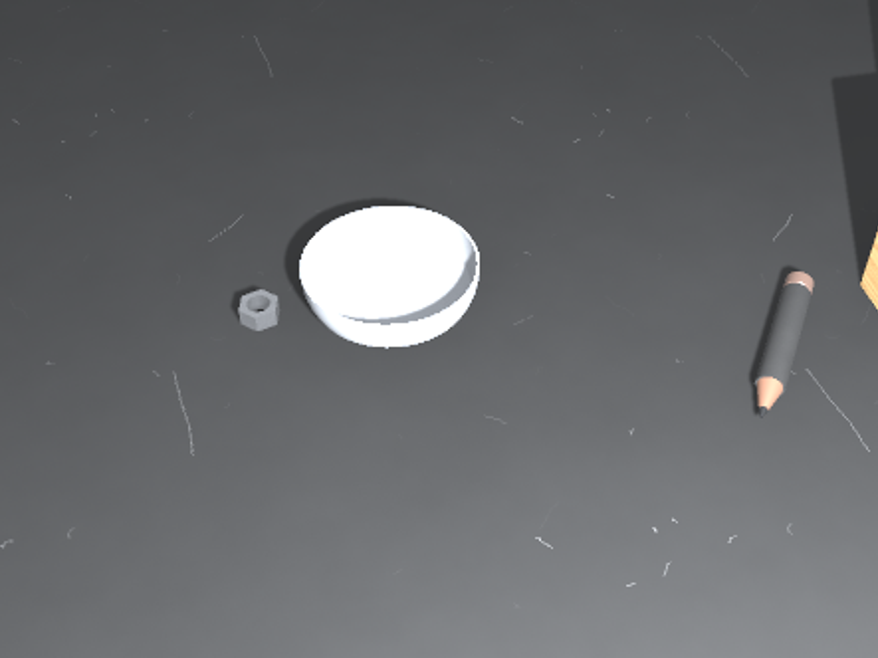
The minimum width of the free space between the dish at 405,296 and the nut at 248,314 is 1.4cm.
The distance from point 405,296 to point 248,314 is 8.4cm.
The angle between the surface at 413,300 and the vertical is 90 deg.
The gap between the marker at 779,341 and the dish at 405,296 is 15.2cm.
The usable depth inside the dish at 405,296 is 1.7cm.
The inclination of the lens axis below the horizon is 45 deg.
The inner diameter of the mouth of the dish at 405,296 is 9.4cm.
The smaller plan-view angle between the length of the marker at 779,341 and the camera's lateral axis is 67 deg.
